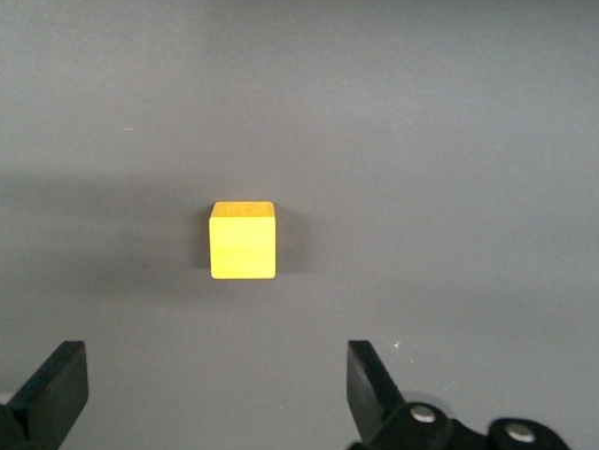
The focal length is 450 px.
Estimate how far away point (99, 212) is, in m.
0.391
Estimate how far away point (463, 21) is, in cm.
34.9
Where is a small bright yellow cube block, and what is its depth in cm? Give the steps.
Location: (240, 225)
Edges: (241, 202), (243, 278)
Span in the image = √((243 − 241)² + (278 − 202)²) = 76 px
Actual span ≈ 6.2 cm
Distance = focal length × actual span / span in the image = 450 × 6.2 / 76 = 36.7 cm
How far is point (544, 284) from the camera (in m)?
0.397
